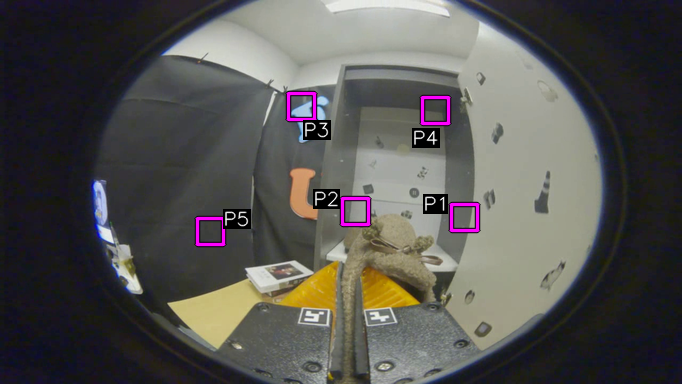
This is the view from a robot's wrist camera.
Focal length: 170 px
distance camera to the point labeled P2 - 0.651 m
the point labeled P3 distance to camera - 1.027 m
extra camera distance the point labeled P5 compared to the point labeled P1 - 0.390 m
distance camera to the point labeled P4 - 0.567 m
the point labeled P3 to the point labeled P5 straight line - 1.089 m
